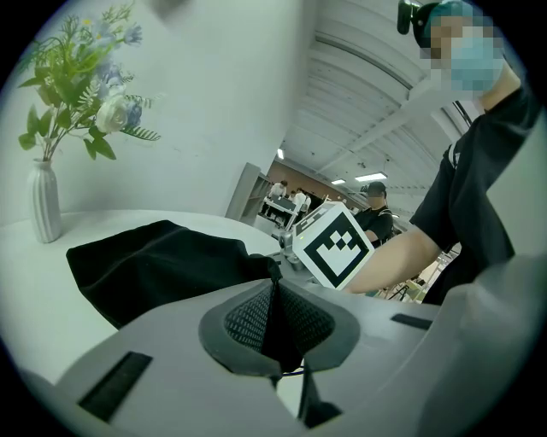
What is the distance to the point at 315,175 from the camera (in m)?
4.557

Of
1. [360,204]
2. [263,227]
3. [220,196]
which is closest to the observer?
[220,196]

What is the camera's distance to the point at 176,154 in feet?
1.212

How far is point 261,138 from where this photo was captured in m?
1.019

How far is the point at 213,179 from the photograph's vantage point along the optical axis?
682 mm

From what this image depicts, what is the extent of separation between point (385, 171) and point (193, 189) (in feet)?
13.327

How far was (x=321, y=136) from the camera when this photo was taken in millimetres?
2794

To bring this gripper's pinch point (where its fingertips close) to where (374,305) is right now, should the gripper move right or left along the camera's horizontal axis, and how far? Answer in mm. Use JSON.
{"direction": "right", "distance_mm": 49}

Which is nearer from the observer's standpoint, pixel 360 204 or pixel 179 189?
pixel 179 189

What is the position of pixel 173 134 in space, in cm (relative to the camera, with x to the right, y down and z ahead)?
(-32.5, -26.7, 31.1)

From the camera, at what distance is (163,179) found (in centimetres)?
36.8

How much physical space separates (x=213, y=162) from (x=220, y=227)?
39.0 centimetres

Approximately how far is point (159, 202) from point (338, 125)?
3033 mm

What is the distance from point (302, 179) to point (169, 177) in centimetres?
458.4

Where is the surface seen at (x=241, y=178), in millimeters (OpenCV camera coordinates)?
(-271, -321, 1033)

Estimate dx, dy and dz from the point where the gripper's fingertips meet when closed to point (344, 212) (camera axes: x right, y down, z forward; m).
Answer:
(0.060, -0.058, 0.007)

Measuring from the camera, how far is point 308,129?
274.2 centimetres

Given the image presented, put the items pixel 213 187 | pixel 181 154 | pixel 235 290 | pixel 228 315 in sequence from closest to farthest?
pixel 228 315 < pixel 235 290 < pixel 181 154 < pixel 213 187

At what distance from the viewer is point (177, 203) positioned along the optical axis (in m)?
0.490

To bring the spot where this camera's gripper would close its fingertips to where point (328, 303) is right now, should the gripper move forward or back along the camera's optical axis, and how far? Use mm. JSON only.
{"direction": "back", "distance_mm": 44}

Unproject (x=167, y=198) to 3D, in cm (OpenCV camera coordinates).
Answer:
(-41.8, -7.4, 42.0)

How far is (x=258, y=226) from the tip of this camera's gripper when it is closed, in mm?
1513

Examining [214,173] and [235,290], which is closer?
[235,290]

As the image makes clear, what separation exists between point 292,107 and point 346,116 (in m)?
1.221

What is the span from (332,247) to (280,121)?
61.85 inches

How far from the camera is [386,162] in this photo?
232.1 cm
